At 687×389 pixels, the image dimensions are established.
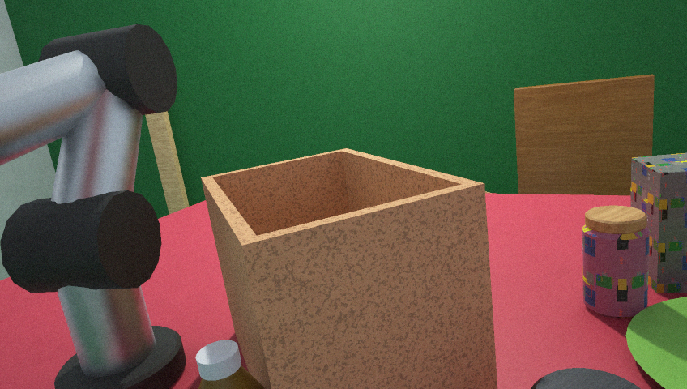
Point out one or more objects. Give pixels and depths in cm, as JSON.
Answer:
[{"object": "jar", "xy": [616, 261], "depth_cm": 52.9}]

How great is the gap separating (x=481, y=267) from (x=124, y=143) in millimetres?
414

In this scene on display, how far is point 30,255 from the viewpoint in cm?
47.8

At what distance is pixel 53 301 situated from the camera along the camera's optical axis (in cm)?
83.9

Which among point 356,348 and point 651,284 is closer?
point 356,348

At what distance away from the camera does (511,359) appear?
507 mm

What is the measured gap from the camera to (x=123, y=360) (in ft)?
1.72

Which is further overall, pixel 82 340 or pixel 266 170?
pixel 266 170

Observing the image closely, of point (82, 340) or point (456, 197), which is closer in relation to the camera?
point (456, 197)

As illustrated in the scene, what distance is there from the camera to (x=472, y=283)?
1.304 feet

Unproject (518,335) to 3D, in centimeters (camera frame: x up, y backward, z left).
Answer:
(-16.4, -54.8, -20.5)

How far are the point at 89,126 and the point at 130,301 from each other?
0.20 metres

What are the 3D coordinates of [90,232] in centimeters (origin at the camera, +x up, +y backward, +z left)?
(-3.7, -46.3, 25.0)

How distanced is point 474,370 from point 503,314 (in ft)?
0.65

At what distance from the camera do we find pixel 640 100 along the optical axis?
1749 mm

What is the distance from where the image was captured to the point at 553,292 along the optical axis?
0.63m

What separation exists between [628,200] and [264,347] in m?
0.87

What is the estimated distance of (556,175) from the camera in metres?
1.98
